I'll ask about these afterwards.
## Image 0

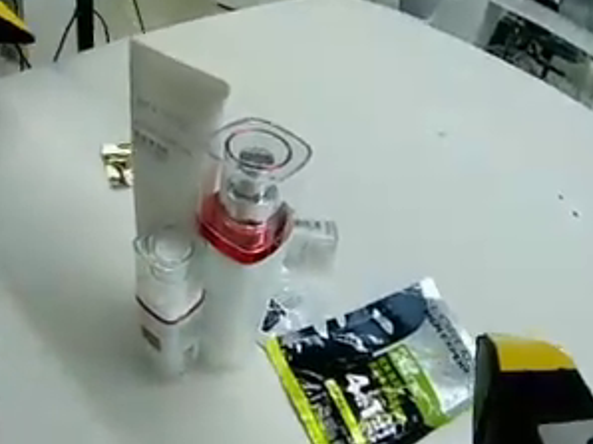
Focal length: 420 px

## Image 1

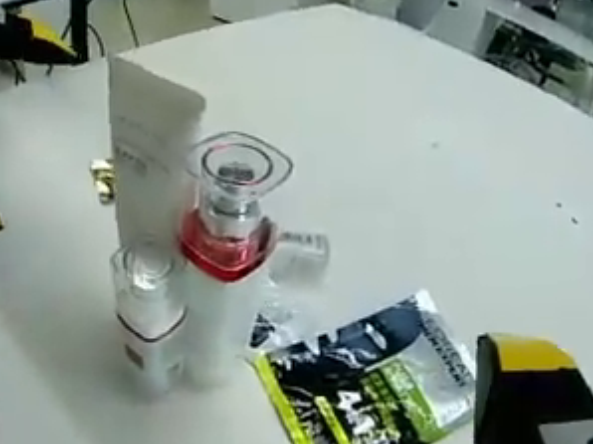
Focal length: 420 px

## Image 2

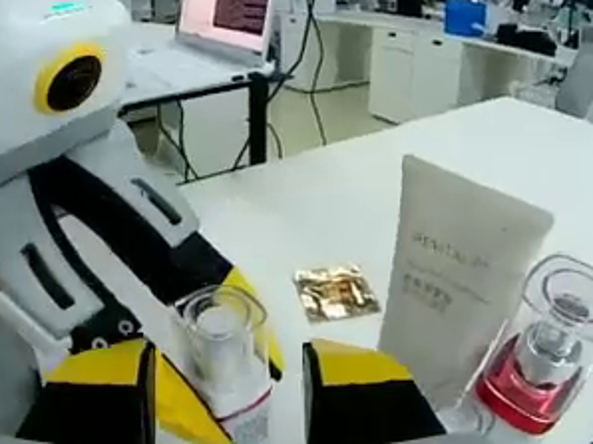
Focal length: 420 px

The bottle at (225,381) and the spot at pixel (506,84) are 300.6 centimetres apart.
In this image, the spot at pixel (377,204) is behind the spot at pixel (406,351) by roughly 34.1 centimetres.
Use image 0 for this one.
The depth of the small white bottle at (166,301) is 18.9 centimetres.
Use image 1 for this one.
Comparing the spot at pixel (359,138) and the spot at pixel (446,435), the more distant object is the spot at pixel (359,138).
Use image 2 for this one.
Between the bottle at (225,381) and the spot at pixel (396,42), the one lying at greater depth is the spot at pixel (396,42).
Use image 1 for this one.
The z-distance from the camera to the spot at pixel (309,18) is 91.5 centimetres.
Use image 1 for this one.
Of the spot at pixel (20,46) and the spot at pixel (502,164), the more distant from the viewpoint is the spot at pixel (502,164).
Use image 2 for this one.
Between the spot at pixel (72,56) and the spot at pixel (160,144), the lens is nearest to the spot at pixel (72,56).
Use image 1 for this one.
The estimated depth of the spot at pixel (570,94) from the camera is 267.7 centimetres.
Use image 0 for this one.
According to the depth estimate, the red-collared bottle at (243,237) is 18.3 centimetres from the camera.
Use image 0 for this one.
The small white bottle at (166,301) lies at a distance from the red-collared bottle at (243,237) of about 4.9 centimetres.
